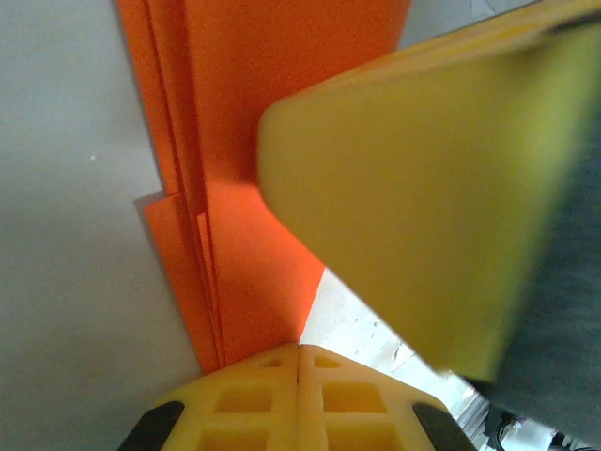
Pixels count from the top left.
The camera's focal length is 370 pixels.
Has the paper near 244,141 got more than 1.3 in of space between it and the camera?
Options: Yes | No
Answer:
Yes
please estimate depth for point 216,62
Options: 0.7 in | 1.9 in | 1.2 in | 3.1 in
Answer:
1.9 in
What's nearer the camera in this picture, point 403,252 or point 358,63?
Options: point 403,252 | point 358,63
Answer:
point 403,252
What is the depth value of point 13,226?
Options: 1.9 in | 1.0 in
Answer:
1.9 in
